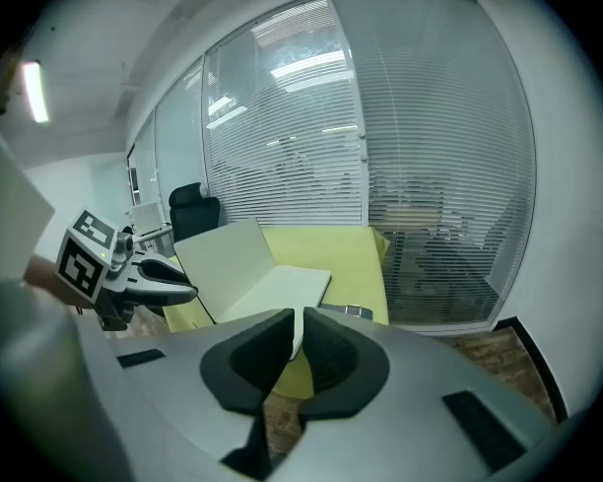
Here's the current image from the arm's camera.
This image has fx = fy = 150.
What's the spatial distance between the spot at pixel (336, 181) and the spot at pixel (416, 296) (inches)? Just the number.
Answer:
31.1
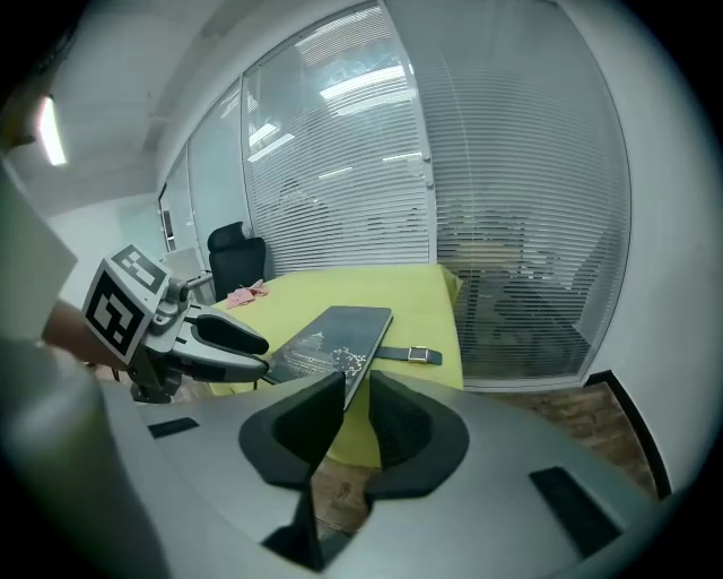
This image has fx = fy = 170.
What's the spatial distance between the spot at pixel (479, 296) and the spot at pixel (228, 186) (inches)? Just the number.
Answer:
66.6
